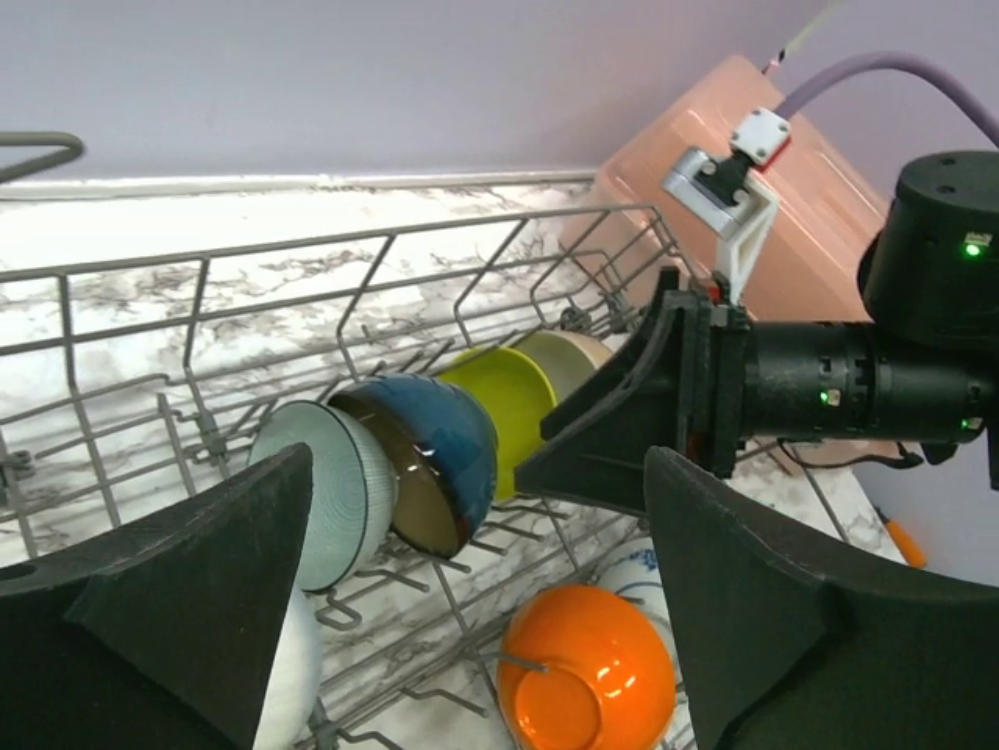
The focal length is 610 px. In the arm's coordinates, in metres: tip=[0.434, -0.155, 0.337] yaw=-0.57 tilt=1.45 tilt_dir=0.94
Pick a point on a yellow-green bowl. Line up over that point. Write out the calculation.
Yellow-green bowl: pixel (504, 378)
Where the gripper would land: (263, 647)
Offset right in the picture: about 0.119 m
Offset up in the picture: about 0.180 m
Picture right, in the arm's axes = (cos(yaw), sin(yaw)) = (cos(-0.57), sin(-0.57)) = (0.842, -0.540)
Picture up, in the arm's axes = (-sin(yaw), cos(yaw)) = (0.540, 0.842)
Move = offset right * picture right + offset up * picture up = 0.119 * (0.842, -0.540) + 0.180 * (0.540, 0.842) = (0.197, 0.087) m
Target = tip + move = (0.434, -0.155) + (0.197, 0.087) = (0.631, -0.068) m
Distance to move = sqrt(0.197^2 + 0.087^2) = 0.215 m
Lined up before the move (within 0.02 m)? 0.215 >= 0.02, so no
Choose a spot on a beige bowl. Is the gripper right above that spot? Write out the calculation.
Beige bowl: pixel (570, 358)
Where the gripper would land: (263, 647)
Offset right in the picture: about 0.160 m
Offset up in the picture: about 0.194 m
Picture right, in the arm's axes = (cos(yaw), sin(yaw)) = (cos(-0.57), sin(-0.57)) = (0.842, -0.540)
Picture up, in the arm's axes = (-sin(yaw), cos(yaw)) = (0.540, 0.842)
Move = offset right * picture right + offset up * picture up = 0.160 * (0.842, -0.540) + 0.194 * (0.540, 0.842) = (0.239, 0.077) m
Target = tip + move = (0.434, -0.155) + (0.239, 0.077) = (0.673, -0.078) m
Distance to move = sqrt(0.239^2 + 0.077^2) = 0.251 m
Lined up (within 0.02 m)? 0.251 >= 0.02, so no
